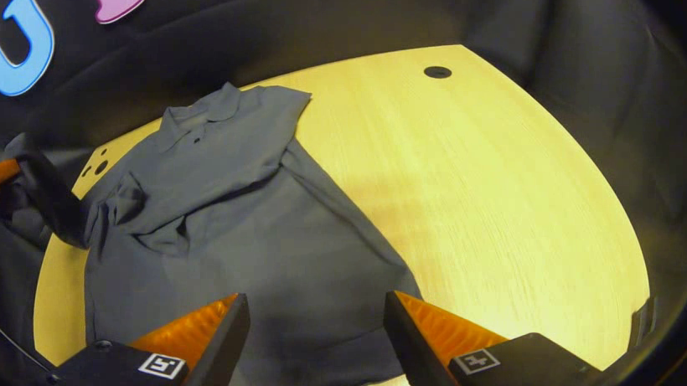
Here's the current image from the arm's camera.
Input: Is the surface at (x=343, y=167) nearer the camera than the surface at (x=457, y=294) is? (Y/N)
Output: N
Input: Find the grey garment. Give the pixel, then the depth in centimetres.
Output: (x=240, y=237), 29.8cm
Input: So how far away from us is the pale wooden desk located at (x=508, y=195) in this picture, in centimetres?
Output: 28.0cm
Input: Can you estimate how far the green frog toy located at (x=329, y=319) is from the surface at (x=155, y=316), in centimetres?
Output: Not visible
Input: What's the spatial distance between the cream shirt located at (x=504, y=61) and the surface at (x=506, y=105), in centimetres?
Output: Not in frame
